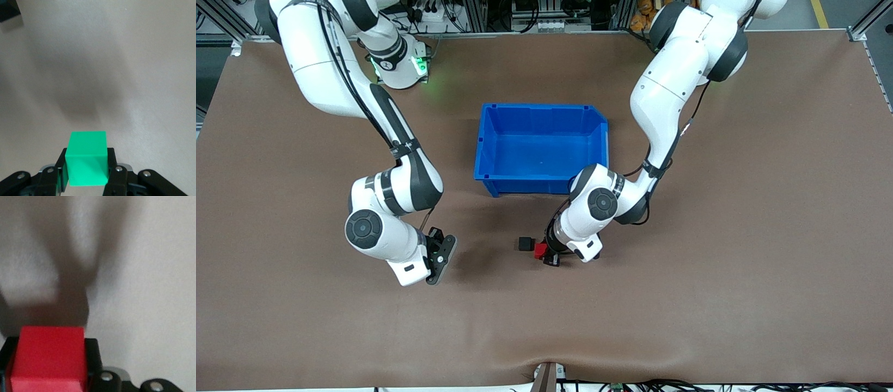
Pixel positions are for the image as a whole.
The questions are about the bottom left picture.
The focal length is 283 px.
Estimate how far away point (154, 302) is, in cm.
16.3
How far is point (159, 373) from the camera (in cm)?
20.0
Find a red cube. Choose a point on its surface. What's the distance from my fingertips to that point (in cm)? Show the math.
Where the fingertips would meet: pixel (51, 366), depth ≈ 16.4 cm
Red cube: pixel (49, 380), depth ≈ 12.7 cm
Ahead = object depth - fingertip depth = 12.7 - 16.4 = -3.7 cm
Right of the fingertips ≈ 0.1 cm
Down from the fingertips ≈ -0.8 cm
Straight-line distance = sqrt(ahead^2 + right^2 + down^2) = sqrt((-3.7)^2 + 0.1^2 + (-0.8)^2) = 3.8 cm
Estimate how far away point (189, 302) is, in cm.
16.5
